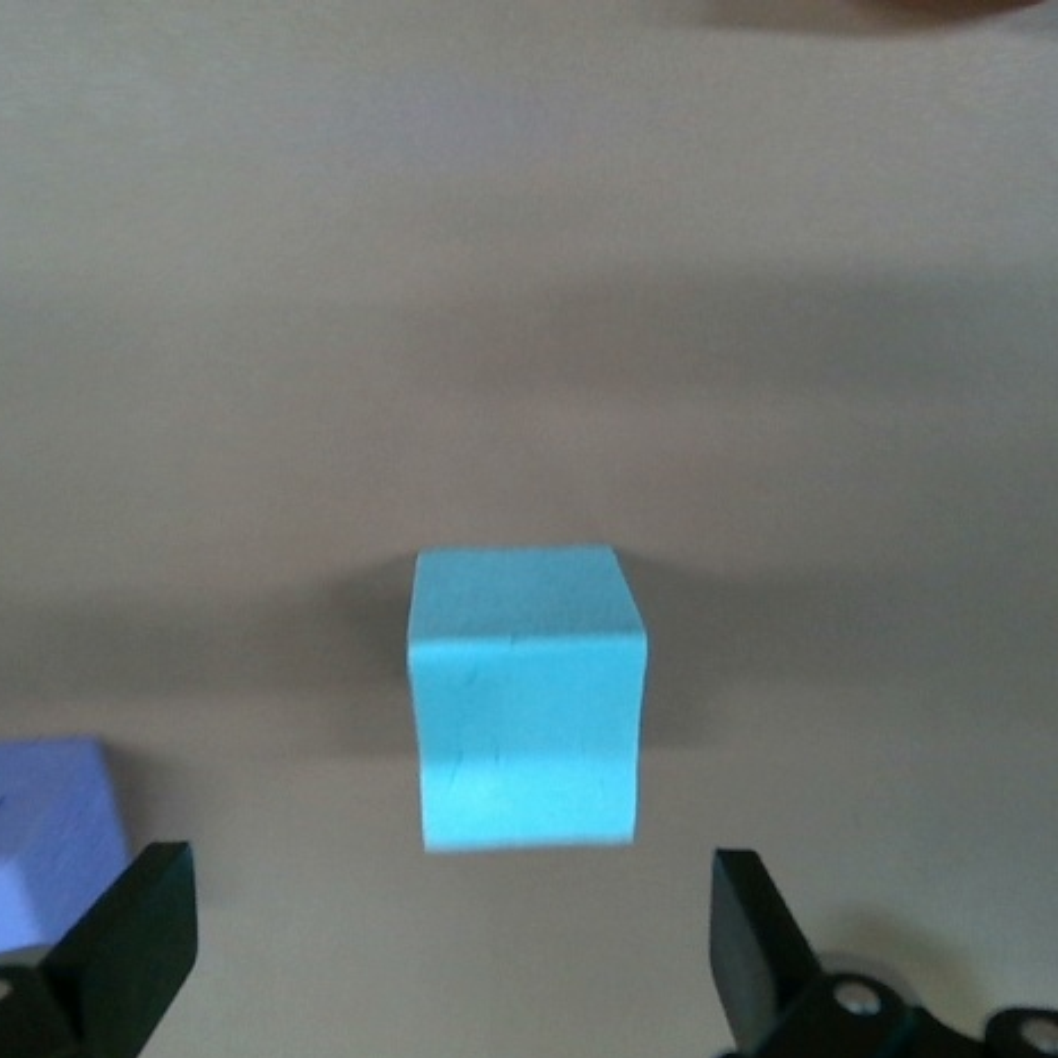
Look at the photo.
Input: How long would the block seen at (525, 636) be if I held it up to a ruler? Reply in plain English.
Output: It measures roughly 3.3 in.
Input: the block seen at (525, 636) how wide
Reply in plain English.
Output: Maybe 2.2 in.
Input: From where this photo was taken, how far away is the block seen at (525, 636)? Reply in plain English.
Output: Approximately 8.6 in.
